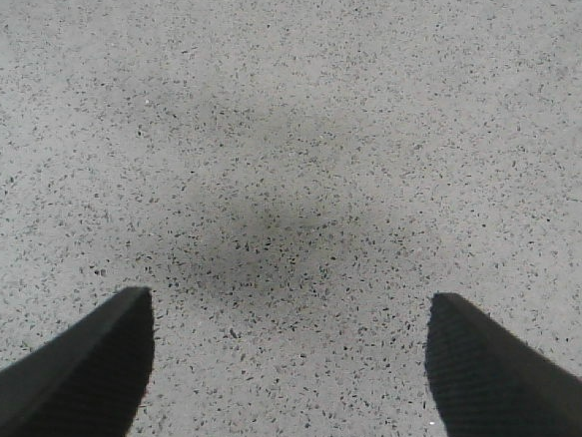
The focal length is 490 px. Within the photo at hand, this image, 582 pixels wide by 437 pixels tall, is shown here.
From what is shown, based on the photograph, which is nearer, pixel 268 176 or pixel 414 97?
pixel 268 176

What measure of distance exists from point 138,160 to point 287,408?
0.173 meters

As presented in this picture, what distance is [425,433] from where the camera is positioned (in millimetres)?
258

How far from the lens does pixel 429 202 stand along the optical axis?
30.8 centimetres

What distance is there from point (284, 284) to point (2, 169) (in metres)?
0.188

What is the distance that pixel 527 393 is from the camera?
0.076m

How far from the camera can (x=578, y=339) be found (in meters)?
0.280

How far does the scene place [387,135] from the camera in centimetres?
32.4

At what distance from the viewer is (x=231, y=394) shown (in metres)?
0.262

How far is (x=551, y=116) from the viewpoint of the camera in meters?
0.335

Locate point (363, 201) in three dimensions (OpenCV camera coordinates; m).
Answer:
(0.046, -0.011, 0.306)

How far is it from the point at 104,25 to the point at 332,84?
0.168m

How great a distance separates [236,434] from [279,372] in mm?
37

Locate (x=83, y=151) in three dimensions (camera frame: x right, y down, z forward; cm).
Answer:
(-13.1, -4.3, 31.2)

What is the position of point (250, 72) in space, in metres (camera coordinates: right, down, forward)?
(-0.028, -0.101, 0.339)

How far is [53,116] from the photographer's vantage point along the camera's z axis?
32.0cm

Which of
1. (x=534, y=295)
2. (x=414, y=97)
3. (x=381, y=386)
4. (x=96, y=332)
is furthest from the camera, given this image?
(x=414, y=97)

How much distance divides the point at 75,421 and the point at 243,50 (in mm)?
306

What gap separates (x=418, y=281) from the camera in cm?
28.8

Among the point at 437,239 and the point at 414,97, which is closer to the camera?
the point at 437,239

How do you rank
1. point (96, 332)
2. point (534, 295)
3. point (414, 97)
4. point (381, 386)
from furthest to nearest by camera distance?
1. point (414, 97)
2. point (534, 295)
3. point (381, 386)
4. point (96, 332)

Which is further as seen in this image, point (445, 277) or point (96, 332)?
point (445, 277)

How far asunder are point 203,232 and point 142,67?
13.0 centimetres
